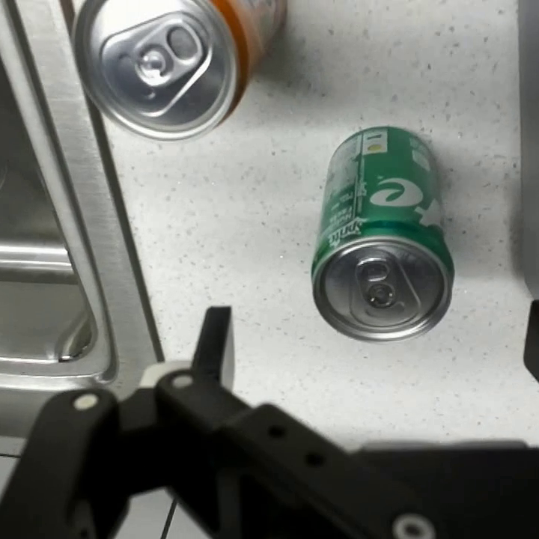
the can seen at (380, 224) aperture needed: 5cm.
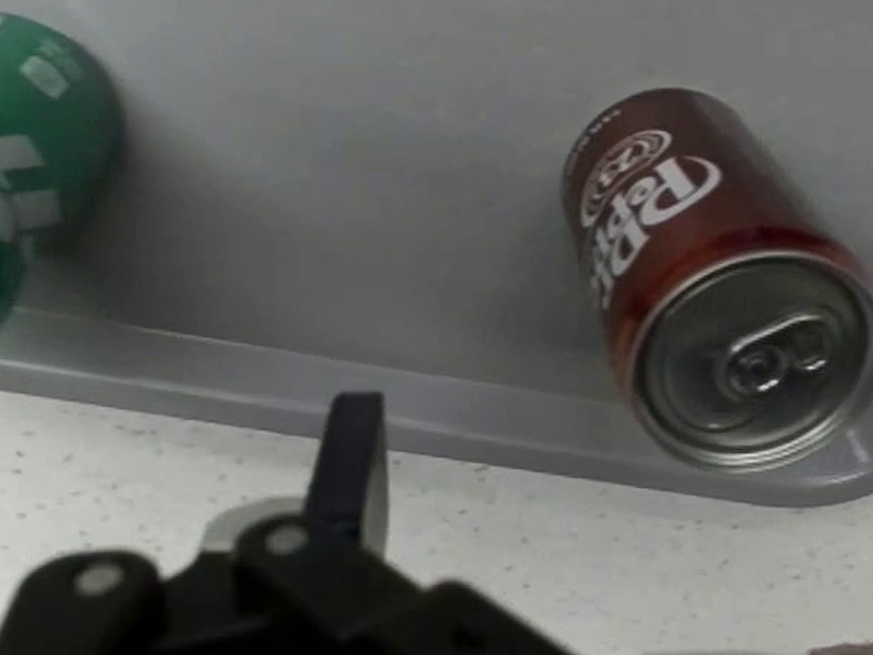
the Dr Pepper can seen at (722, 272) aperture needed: 5cm.
